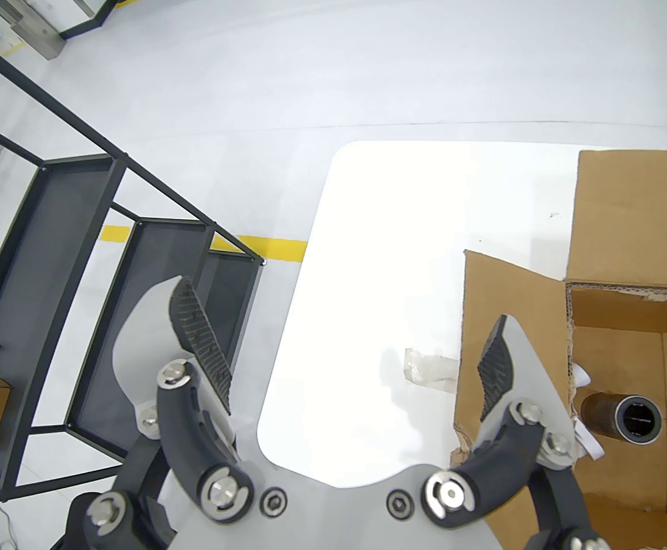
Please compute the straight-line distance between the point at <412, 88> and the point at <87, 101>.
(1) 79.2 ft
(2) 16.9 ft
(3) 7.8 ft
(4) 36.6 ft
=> (3)
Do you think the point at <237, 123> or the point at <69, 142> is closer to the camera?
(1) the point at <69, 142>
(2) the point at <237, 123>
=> (2)
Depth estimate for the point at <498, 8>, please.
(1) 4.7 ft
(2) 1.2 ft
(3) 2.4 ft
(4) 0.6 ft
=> (1)
